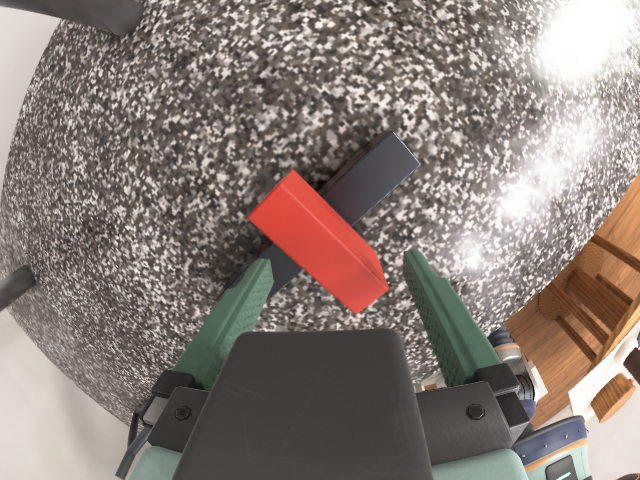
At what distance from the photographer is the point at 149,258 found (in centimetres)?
27.6

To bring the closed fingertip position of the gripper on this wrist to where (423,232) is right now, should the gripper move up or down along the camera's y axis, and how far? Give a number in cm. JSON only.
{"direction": "up", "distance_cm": 2.4}

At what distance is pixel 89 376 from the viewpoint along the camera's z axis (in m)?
0.395

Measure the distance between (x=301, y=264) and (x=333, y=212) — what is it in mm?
53

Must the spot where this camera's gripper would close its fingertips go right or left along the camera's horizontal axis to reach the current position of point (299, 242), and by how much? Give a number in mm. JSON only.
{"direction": "left", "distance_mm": 22}

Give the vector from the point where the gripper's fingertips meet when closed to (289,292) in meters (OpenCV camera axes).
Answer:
(-0.042, 0.038, 0.117)

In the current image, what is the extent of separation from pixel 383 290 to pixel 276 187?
0.303 ft

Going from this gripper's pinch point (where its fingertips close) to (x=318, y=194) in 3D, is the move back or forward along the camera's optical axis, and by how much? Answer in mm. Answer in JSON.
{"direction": "forward", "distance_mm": 39}

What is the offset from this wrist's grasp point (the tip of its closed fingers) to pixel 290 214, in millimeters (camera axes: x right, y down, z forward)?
(-27, -31, -11)

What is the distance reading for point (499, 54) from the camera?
184 mm

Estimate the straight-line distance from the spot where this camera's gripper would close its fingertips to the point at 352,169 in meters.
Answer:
0.079

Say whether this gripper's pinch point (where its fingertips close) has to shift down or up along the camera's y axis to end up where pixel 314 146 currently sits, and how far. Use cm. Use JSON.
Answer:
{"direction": "up", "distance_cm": 9.7}

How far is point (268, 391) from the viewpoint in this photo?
3.6cm

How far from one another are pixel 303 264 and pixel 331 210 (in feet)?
0.173

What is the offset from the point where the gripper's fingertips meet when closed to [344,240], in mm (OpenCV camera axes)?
(5, -16, 2)

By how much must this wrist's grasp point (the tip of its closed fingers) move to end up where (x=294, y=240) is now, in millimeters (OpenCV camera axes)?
(-25, -16, -5)

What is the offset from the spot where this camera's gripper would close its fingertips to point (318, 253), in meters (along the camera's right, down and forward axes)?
(-0.011, -0.009, -0.002)

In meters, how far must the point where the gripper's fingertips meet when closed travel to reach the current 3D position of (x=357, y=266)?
0.013

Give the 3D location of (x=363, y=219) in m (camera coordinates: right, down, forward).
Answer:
(0.040, -0.019, 0.252)

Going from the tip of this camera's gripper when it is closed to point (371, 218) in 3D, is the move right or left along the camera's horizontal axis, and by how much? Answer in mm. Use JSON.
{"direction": "right", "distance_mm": 37}
